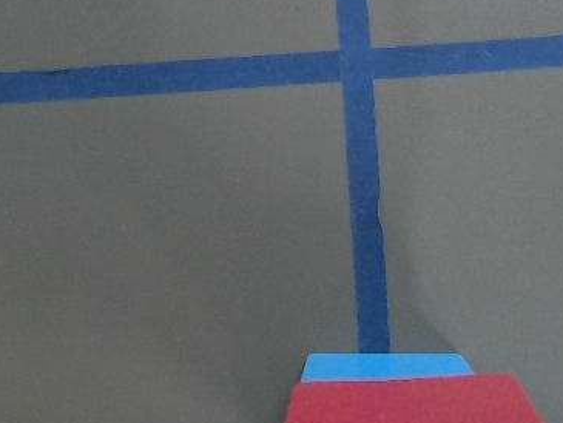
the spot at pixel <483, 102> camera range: 219 mm
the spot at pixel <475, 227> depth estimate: 220 mm
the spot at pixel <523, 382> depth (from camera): 220 mm
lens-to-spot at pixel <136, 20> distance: 231 mm
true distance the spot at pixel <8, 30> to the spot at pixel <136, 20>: 41 mm
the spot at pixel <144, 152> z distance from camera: 232 mm
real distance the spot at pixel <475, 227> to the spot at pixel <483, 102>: 40 mm
